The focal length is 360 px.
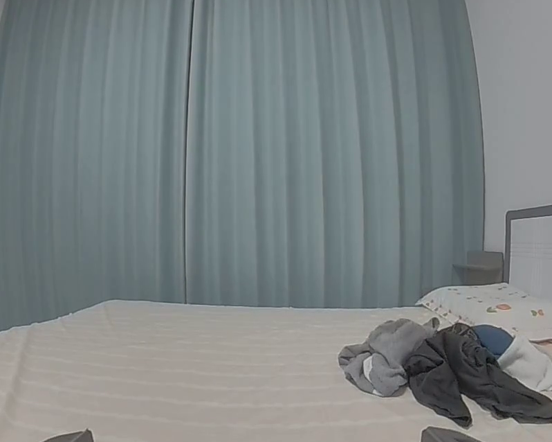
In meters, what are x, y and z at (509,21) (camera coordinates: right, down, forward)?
(1.145, -1.000, 1.486)

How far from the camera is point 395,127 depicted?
1929 millimetres

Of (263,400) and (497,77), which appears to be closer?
(263,400)

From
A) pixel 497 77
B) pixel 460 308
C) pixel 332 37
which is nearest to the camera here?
pixel 460 308

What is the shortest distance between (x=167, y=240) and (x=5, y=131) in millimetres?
1530

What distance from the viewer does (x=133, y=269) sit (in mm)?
1970

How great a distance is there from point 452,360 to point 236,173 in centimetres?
153.5

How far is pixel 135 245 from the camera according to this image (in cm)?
197.9

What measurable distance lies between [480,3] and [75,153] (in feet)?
8.43

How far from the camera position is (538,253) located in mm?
1301

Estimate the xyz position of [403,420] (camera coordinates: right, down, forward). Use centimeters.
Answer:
(22.2, 33.2, 53.5)

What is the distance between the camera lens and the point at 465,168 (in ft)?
6.30

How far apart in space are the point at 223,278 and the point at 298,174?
0.70 meters

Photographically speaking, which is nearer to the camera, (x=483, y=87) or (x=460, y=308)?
(x=460, y=308)

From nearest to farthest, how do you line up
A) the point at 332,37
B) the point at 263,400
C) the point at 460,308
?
the point at 263,400 → the point at 460,308 → the point at 332,37

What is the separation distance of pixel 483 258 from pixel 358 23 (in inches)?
59.38

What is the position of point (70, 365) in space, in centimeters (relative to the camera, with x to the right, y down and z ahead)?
(-48.7, 33.4, 72.8)

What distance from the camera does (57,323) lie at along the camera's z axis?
116.7cm

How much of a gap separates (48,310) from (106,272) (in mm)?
546

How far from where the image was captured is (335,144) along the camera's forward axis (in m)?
1.94

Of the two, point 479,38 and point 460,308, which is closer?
point 460,308

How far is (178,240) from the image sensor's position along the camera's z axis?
1.97m

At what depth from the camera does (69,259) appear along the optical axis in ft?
6.63
